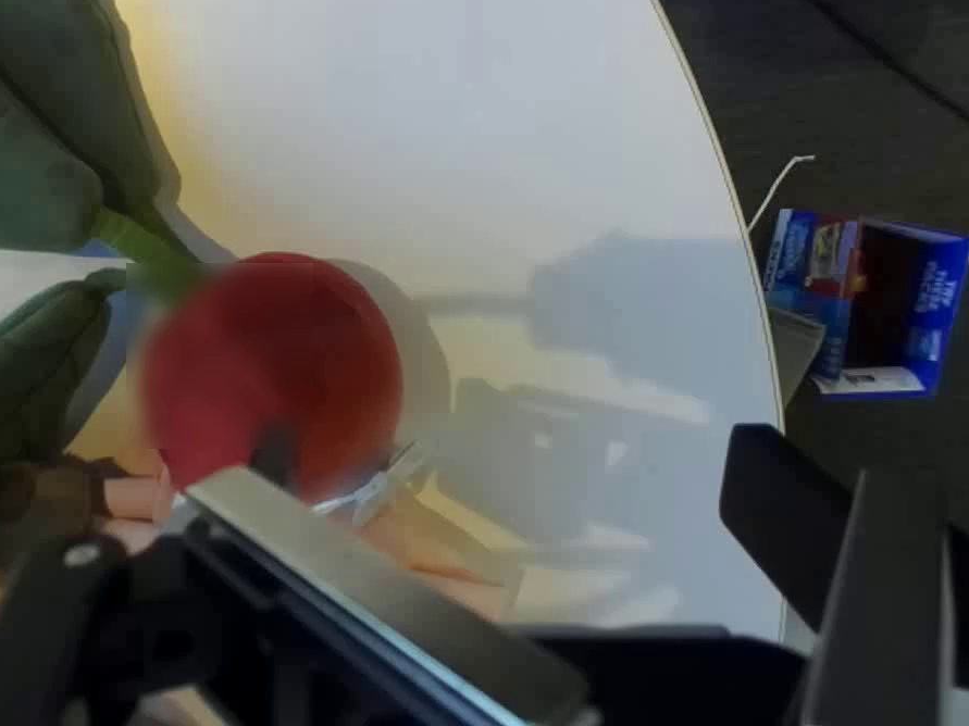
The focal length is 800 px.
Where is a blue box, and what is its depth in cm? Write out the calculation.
Position in the image: (866, 273)
Endpoints: (844, 395), (876, 220)
Size in the image = √((876 - 844)² + (395 - 220)²) = 178 px
Actual size ≈ 26.2 cm
Distance = focal length × actual size / size in the image = 800 × 26.2 / 178 = 117.8 cm
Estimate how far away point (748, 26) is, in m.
1.138
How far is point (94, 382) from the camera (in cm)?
27.9
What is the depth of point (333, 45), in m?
0.251
